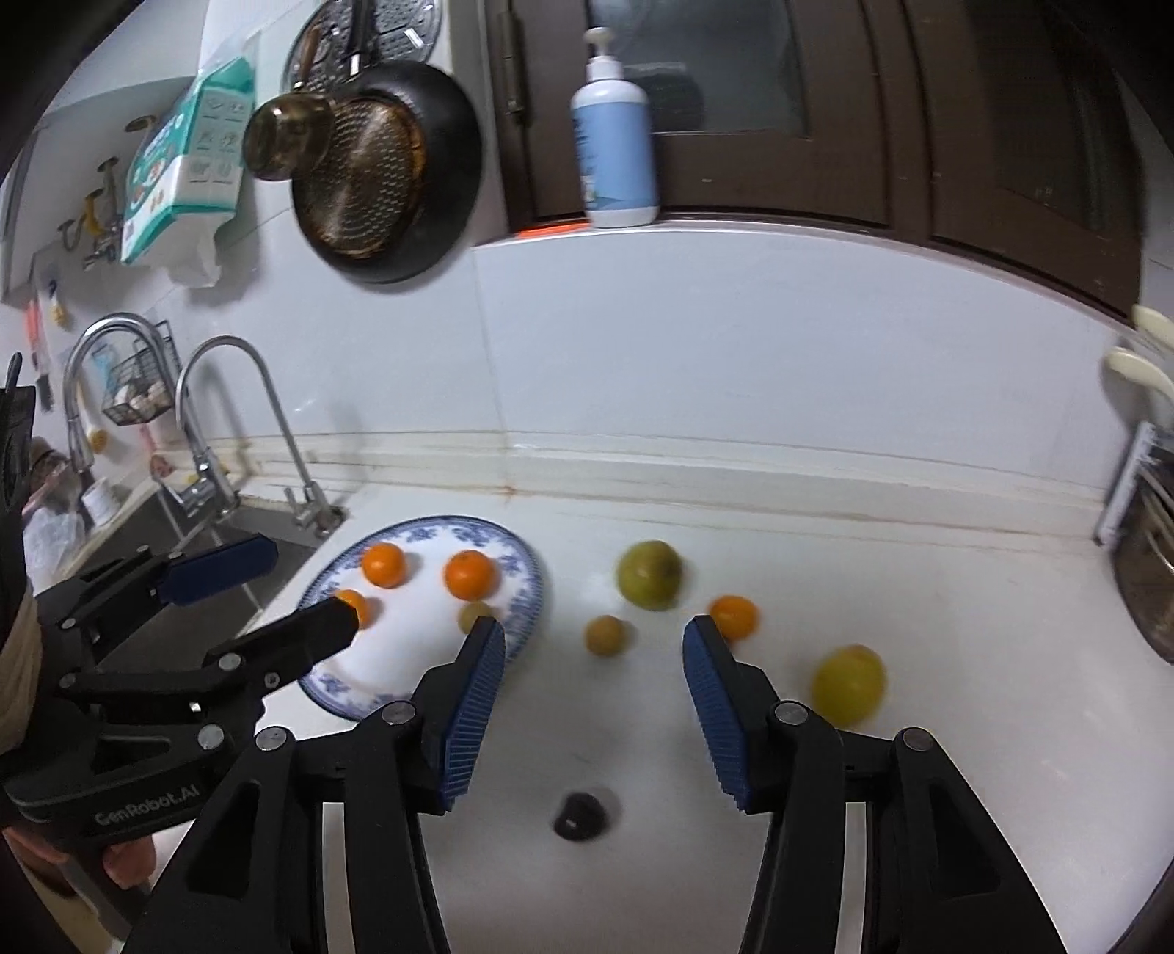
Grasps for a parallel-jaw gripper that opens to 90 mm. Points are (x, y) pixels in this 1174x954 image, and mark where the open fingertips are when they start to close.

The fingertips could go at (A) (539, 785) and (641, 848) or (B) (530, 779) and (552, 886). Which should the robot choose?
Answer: A

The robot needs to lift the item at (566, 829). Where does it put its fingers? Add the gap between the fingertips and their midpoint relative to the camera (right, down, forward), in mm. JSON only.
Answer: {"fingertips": [[538, 840], [623, 804]], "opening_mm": 49, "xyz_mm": [-6, 166, 195]}

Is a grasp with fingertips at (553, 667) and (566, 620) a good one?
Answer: No

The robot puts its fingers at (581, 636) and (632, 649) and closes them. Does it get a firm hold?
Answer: Yes

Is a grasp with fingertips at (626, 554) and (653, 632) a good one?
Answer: Yes

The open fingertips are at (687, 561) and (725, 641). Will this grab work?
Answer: No

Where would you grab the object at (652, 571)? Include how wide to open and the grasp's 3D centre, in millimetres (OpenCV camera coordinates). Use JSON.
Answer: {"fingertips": [[597, 588], [700, 580]], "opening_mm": 75, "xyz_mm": [41, 57, 322]}

